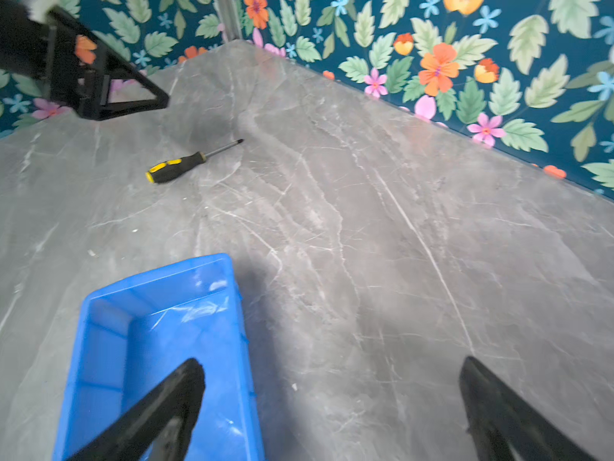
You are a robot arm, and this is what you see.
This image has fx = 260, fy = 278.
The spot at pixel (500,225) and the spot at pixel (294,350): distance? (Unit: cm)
around 32 centimetres

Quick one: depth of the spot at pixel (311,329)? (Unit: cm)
around 29 centimetres

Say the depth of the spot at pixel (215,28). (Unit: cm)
around 72 centimetres

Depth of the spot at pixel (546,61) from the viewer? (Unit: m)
around 0.34 metres

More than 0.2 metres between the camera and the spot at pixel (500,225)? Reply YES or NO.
YES

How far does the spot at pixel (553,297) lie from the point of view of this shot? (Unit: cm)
around 29 centimetres

